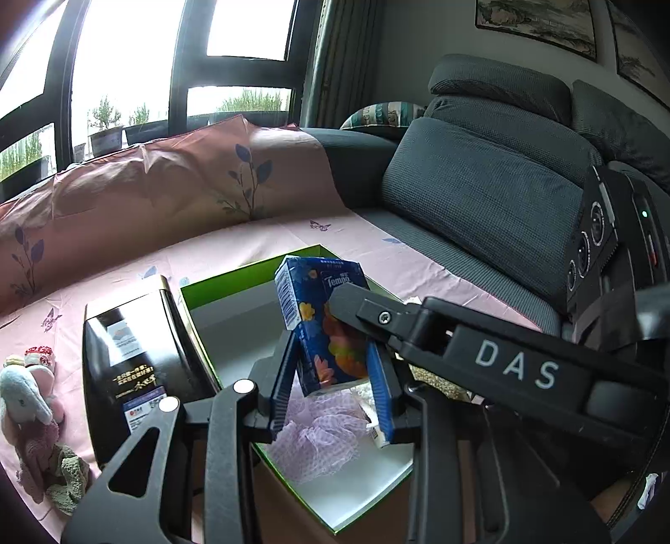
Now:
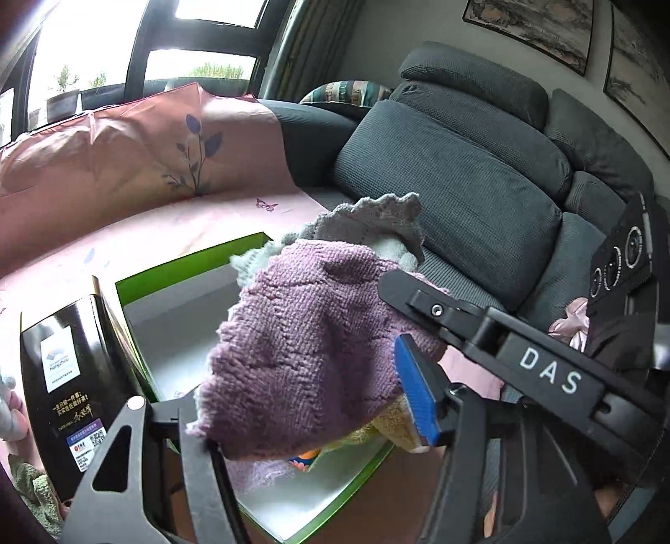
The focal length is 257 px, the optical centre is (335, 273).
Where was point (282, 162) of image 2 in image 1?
[331, 186]
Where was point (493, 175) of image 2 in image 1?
[531, 178]
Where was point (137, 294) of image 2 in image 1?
[203, 300]
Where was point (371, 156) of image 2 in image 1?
[414, 173]
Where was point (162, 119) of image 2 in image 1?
[212, 150]
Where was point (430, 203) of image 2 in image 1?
[475, 213]
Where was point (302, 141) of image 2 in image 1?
[347, 164]
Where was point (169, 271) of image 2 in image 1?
[233, 280]
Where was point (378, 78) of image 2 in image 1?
[410, 97]
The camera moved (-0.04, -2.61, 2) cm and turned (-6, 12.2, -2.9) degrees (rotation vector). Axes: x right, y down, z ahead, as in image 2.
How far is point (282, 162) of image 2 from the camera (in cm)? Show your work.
Same point in image 1: (331, 186)
Lens distortion: too large to triangulate
Depth by eye: about 61.5 cm
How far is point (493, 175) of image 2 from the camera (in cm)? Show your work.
Same point in image 1: (531, 178)
Lens distortion: too large to triangulate
Depth by eye: about 55.9 cm
